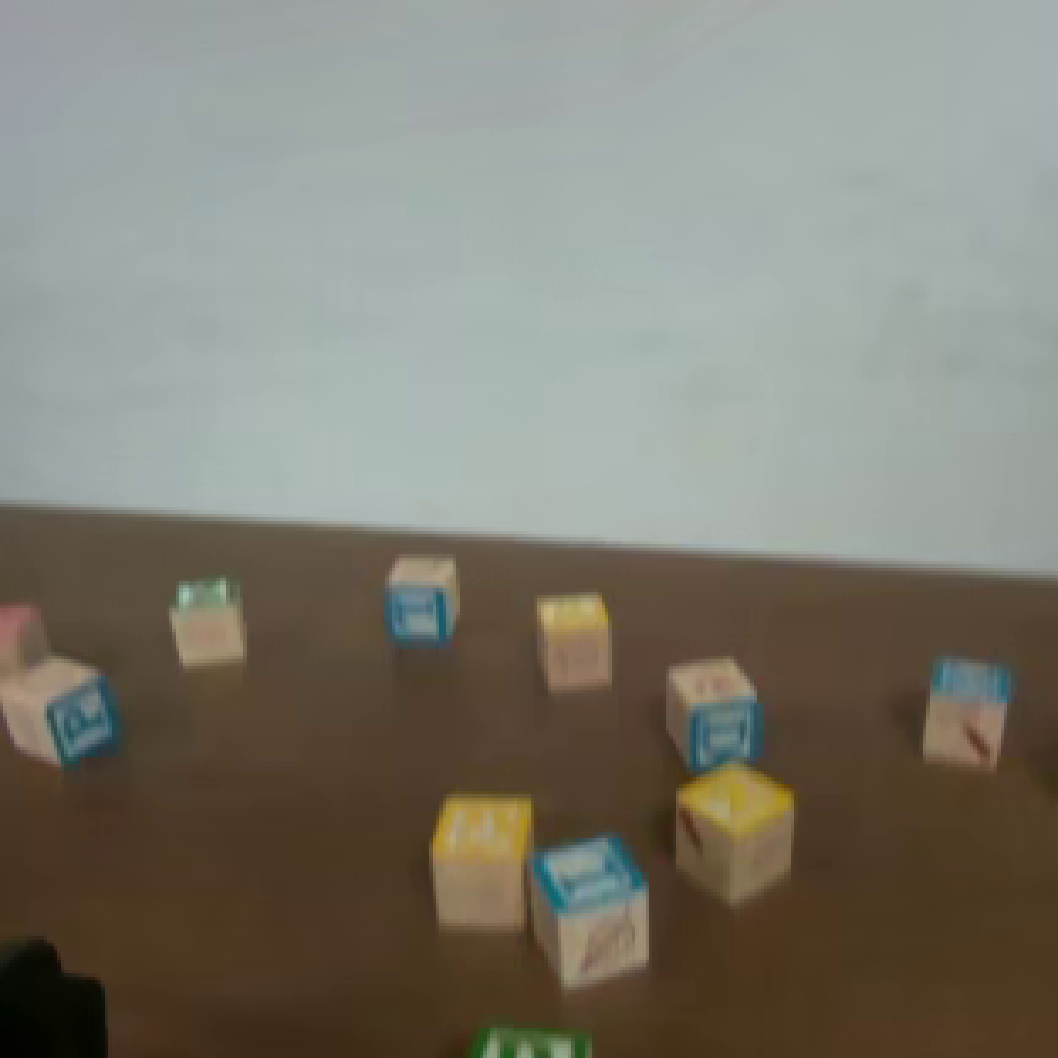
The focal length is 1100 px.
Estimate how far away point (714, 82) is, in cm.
53.4
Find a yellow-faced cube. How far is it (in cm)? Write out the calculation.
Position in the image: (481, 833)
Edge pixels: (475, 929), (484, 794)
Apparent span = √((484 − 475)² + (929 − 794)²) = 135 px
Actual span ≈ 4.5 cm
Depth = focal length × actual span / apparent span = 1100 × 4.5 / 135 = 36.7 cm
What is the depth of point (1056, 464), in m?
0.58
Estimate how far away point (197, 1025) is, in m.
0.33
